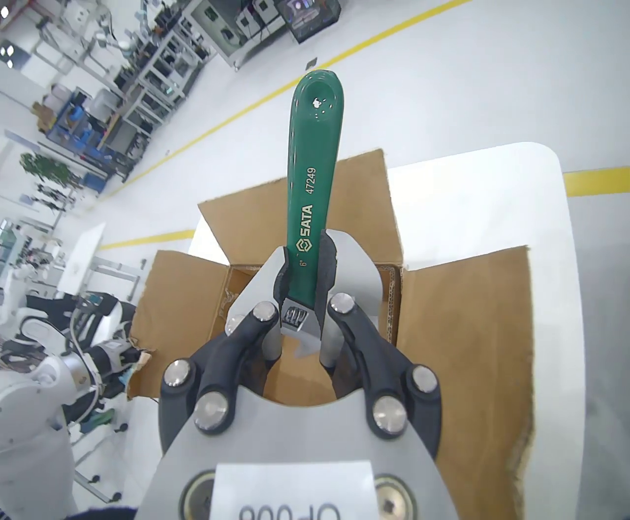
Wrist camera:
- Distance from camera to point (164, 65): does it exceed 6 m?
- no
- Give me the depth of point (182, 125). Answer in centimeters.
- 361.3 cm
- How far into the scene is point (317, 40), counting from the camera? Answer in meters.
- 2.198 m
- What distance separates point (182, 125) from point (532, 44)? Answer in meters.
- 4.134 m
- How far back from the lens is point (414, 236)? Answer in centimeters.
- 41.4 cm
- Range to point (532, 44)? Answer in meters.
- 1.016 m
